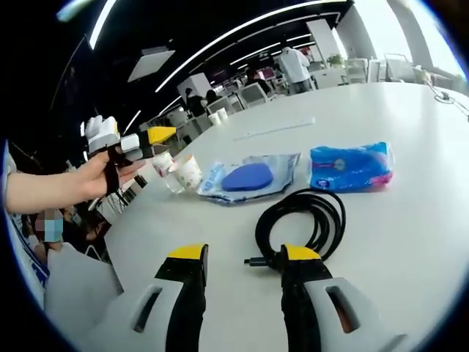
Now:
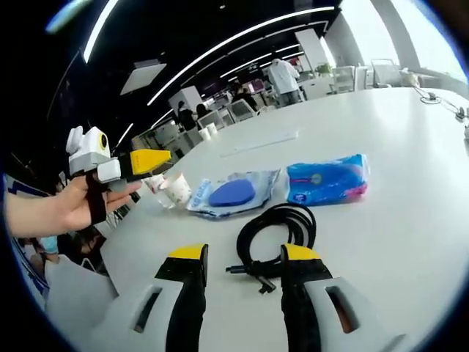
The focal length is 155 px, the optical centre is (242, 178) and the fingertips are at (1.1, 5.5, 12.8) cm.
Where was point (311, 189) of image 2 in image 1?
[334, 175]
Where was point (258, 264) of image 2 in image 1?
[280, 256]
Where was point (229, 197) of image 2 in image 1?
[245, 181]
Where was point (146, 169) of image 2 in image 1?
[161, 138]
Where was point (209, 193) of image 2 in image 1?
[222, 177]
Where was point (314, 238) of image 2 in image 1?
[344, 226]
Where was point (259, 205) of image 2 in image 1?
[279, 190]
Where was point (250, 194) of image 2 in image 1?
[268, 179]
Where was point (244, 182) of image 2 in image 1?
[260, 166]
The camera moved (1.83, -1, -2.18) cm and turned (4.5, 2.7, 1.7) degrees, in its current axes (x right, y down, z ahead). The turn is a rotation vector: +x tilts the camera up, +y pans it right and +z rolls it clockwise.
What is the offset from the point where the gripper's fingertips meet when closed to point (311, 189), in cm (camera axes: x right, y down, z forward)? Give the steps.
In image 1: (334, 175)
Lens distortion: too large to triangulate
Depth ≈ 23.4 cm
Right of the camera ≈ 11.2 cm
Down from the camera ≈ 1.8 cm
Offset = (right, down, depth) - fingertips = (11.2, 1.8, 23.4) - (1.1, 5.5, 12.8) = (10.1, -3.7, 10.6) cm
Is that point where the fingertips would close? no
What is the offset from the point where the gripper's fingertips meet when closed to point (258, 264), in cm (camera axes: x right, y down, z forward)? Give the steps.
In image 1: (280, 256)
Lens distortion: too large to triangulate
Depth ≈ 15.9 cm
Right of the camera ≈ 1.9 cm
Down from the camera ≈ 10.0 cm
Offset = (right, down, depth) - fingertips = (1.9, 10.0, 15.9) - (1.1, 5.5, 12.8) = (0.8, 4.5, 3.1) cm
Is that point where the fingertips would close? no
